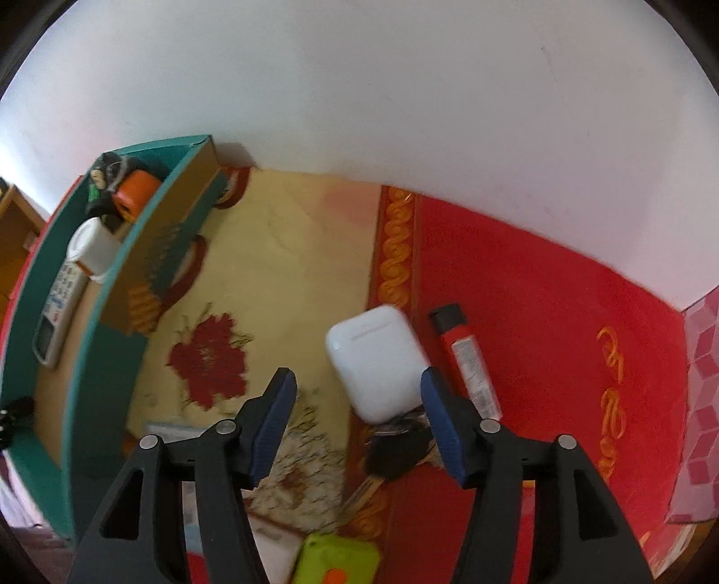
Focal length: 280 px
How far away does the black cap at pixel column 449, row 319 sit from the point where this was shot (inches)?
It's 5.9 in away.

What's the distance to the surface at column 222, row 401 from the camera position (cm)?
The camera is 13.6 cm from the surface at column 222, row 401.

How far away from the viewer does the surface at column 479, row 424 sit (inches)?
About 3.0 in.

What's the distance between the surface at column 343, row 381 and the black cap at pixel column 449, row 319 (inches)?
Close to 2.6 in.

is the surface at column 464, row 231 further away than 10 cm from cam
Yes.

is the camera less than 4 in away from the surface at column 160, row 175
No.

